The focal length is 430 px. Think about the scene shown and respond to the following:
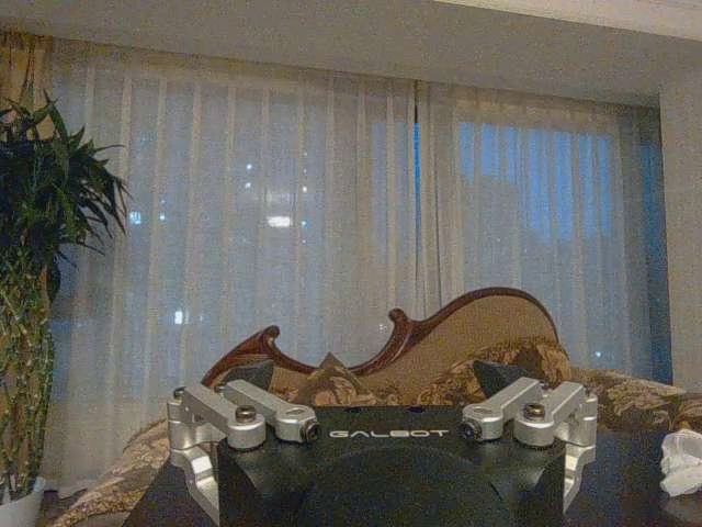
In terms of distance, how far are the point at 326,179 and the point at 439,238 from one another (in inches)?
31.42

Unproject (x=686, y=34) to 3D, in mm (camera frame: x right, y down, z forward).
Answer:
(1562, -1097, 2013)

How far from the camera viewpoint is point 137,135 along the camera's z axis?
241.7cm

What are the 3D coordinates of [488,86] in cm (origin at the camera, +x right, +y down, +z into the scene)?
(81.9, -110.1, 259.3)

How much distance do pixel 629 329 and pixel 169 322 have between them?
9.605 feet

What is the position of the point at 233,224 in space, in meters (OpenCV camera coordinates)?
(-0.691, -0.256, 2.496)

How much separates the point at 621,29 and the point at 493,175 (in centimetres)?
105.5

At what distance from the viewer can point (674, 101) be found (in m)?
2.423

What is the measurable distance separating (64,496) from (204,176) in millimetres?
1853

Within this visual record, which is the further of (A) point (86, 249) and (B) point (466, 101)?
(B) point (466, 101)

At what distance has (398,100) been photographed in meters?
2.723

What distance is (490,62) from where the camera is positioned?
2.297 m

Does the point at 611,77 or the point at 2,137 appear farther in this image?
the point at 611,77

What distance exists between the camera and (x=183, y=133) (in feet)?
8.092

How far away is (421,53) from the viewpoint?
2.235 metres

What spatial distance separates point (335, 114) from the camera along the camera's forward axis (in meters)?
2.633

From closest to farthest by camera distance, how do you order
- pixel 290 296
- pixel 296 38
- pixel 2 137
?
1. pixel 2 137
2. pixel 296 38
3. pixel 290 296

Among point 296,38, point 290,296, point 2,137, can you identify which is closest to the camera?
point 2,137

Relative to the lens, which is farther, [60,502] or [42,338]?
[60,502]

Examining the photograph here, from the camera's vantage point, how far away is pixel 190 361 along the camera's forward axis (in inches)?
94.60

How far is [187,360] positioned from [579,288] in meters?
2.511

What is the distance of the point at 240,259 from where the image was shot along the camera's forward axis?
2.497 m

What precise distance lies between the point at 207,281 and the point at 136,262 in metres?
0.393
